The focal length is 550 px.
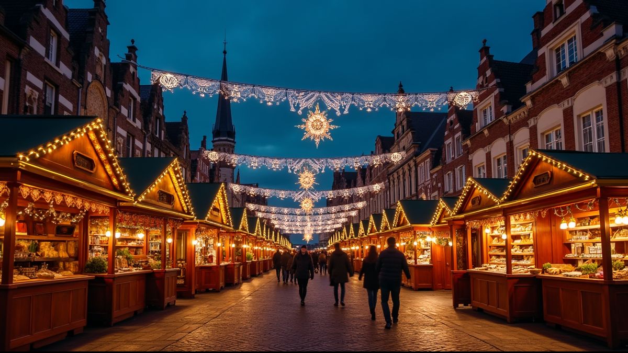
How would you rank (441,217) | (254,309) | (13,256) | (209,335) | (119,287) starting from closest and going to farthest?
(13,256) → (209,335) → (119,287) → (254,309) → (441,217)

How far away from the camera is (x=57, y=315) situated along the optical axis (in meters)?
9.81

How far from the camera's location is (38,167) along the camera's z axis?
8.73 metres

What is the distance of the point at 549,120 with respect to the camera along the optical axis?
72.1 ft

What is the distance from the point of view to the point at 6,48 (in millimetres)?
16828

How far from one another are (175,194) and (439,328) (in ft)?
30.0

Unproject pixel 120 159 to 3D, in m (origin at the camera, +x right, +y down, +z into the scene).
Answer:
(-5.79, -0.50, 16.38)

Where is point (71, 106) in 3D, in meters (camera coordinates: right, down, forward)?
(-9.50, -2.75, 21.47)

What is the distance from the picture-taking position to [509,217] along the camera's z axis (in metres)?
13.8

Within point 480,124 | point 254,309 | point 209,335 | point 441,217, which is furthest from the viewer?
point 480,124

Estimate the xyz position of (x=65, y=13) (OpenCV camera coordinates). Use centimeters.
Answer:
(-968, -633, 2128)

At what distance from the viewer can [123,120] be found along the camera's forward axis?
28.0 m

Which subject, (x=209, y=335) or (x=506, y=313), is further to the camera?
(x=506, y=313)

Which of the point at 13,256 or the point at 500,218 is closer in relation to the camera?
the point at 13,256

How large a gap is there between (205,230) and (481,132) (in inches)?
645

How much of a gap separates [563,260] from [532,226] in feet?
6.25

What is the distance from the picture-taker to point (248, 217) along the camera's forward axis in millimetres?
39500

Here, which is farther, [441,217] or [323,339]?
[441,217]

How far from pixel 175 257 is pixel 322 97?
23.6ft

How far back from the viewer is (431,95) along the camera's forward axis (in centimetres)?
1912

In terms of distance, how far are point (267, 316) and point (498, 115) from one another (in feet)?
61.6

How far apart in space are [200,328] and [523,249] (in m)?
10.4

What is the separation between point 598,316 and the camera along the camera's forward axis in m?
9.84
